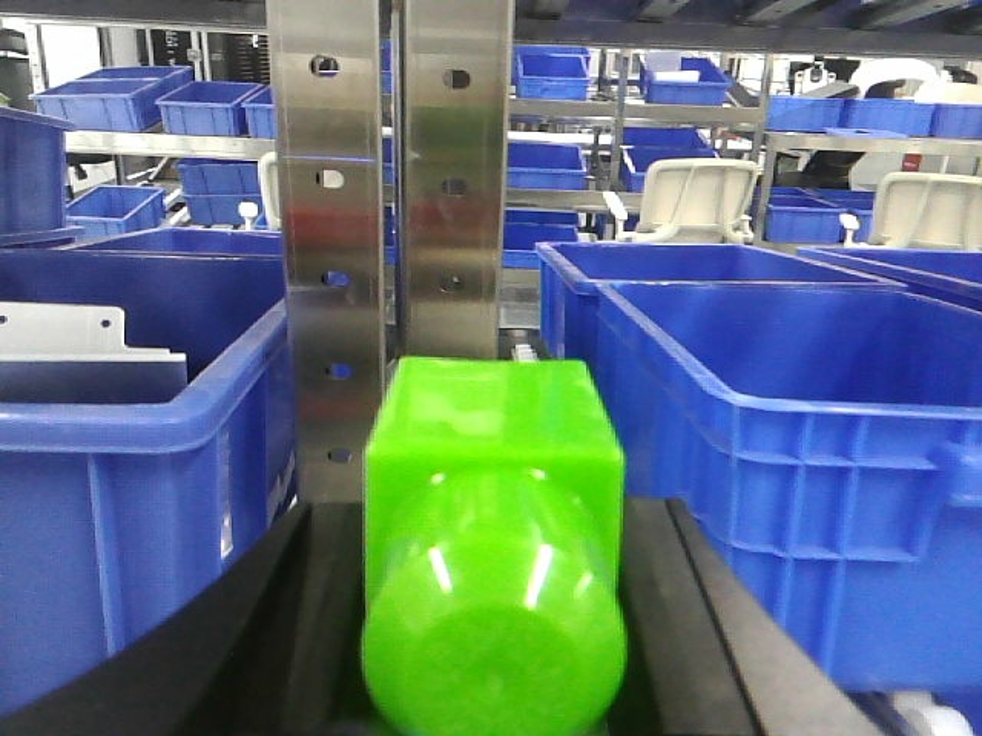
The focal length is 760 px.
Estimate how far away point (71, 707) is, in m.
0.07
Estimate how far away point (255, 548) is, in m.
0.10
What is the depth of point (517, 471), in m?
0.09
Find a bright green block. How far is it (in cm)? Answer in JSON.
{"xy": [496, 468], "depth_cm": 9.3}
